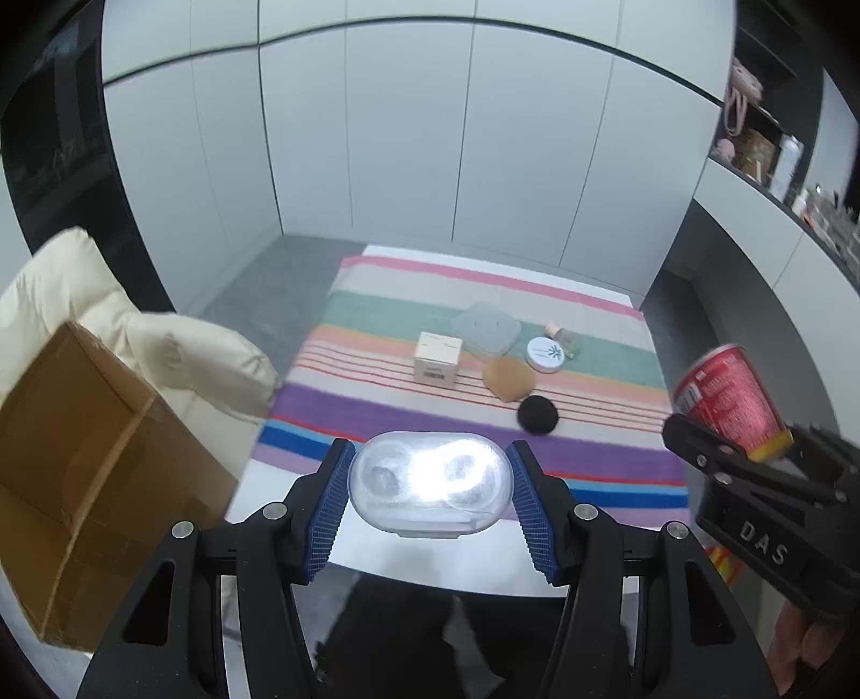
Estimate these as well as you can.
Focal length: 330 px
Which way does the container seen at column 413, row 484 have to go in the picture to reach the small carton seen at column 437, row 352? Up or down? up
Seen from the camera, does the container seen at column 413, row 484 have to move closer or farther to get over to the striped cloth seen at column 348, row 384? farther
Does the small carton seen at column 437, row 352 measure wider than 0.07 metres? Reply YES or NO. NO
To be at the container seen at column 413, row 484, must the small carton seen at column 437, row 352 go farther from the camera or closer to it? closer
